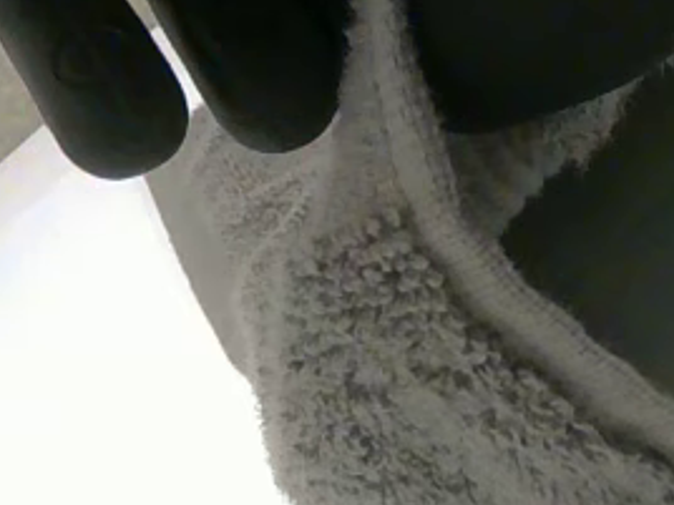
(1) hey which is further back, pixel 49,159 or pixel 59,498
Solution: pixel 49,159
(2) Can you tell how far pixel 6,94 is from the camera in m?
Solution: 0.702
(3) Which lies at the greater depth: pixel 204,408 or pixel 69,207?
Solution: pixel 69,207
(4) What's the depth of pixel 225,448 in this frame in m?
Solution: 0.279
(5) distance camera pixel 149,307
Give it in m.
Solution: 0.378
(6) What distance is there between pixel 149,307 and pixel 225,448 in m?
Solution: 0.111
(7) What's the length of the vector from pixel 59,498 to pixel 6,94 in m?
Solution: 0.450
